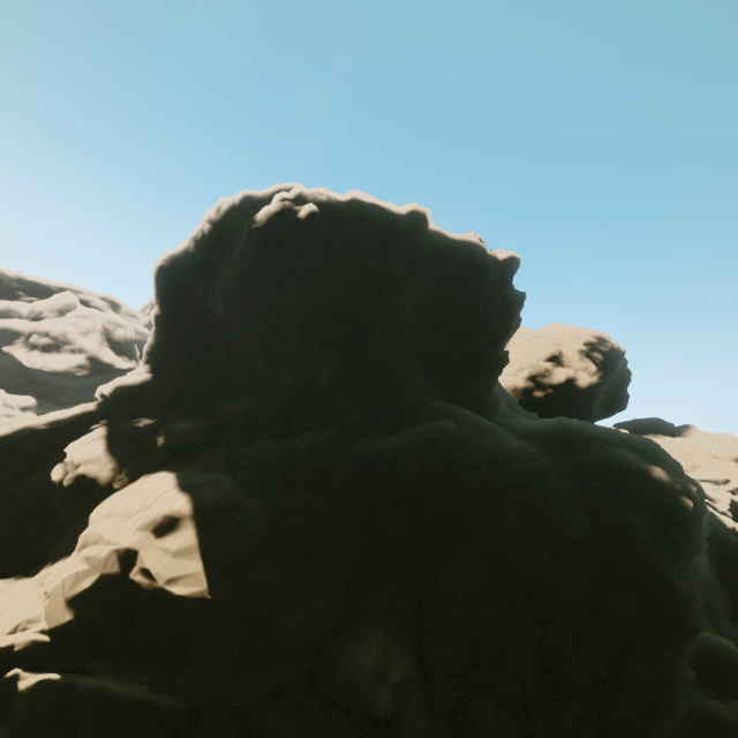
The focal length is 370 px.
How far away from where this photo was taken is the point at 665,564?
63.9ft

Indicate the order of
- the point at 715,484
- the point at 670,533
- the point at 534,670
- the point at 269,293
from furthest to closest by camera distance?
1. the point at 715,484
2. the point at 269,293
3. the point at 670,533
4. the point at 534,670

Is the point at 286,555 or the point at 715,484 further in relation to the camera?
the point at 715,484

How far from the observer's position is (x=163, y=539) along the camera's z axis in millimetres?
20688

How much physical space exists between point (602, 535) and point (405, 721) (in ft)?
46.2

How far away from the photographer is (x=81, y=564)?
65.3ft

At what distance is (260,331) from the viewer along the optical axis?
31.0 m

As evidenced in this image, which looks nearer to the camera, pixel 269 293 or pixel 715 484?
pixel 269 293

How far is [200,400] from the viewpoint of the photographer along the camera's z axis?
31219 mm

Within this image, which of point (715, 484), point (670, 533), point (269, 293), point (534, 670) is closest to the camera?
point (534, 670)

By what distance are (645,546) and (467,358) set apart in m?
19.9

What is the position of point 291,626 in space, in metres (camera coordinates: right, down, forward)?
(-4.18, 13.84, 19.81)

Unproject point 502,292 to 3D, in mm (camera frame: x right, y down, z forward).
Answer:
(14539, -8371, 40281)

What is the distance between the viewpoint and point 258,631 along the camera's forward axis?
19625 millimetres

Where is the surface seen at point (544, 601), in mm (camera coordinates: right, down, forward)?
(9017, 11915, 18922)

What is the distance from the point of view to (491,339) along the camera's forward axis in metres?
36.5

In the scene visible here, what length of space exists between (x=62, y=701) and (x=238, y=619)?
801 centimetres

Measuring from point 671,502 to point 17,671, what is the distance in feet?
115

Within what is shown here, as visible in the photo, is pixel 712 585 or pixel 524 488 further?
pixel 712 585

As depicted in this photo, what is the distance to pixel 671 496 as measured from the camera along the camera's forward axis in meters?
22.2

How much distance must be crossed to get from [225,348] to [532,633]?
94.6 feet

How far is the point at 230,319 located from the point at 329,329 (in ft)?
28.0

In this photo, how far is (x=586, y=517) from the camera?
21578 millimetres
